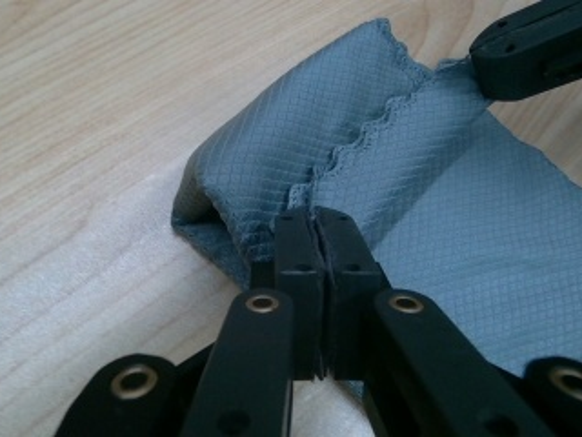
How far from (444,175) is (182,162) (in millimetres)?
96

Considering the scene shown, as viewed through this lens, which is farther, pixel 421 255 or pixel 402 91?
pixel 402 91

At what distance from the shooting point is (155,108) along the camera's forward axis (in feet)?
0.47

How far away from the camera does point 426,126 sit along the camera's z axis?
12.5cm

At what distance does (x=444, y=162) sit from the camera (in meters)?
0.15

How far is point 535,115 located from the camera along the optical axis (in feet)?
0.59

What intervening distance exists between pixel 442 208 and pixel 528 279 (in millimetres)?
35

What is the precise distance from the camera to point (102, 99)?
140 mm

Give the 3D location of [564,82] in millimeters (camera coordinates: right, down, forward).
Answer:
(85, -42, 126)

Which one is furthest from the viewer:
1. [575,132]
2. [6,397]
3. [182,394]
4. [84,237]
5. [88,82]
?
[575,132]

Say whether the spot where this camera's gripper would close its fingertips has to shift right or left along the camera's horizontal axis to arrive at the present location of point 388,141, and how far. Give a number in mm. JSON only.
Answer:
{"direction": "right", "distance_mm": 25}

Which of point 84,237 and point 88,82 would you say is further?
point 88,82

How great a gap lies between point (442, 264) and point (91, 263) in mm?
110

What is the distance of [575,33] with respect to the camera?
0.381 feet

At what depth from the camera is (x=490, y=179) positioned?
0.508ft

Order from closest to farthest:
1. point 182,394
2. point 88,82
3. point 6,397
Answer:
1. point 182,394
2. point 6,397
3. point 88,82

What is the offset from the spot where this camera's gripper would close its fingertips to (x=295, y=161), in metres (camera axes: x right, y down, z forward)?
(-0.003, -0.023, 0.001)

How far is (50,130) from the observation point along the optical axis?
0.13 m

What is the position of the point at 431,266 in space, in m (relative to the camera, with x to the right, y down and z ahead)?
(0.044, 0.015, 0.127)

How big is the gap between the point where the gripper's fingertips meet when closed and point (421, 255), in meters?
0.04

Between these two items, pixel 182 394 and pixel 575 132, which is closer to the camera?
pixel 182 394

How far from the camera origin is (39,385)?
0.335 ft

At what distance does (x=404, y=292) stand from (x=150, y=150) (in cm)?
10.1

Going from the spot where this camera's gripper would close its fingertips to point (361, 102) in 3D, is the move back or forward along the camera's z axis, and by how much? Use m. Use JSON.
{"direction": "forward", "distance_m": 0.031}

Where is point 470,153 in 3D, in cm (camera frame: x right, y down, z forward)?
(7.0, -2.6, 15.9)

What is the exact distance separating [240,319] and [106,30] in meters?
0.14

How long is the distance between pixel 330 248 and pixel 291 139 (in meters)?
0.04
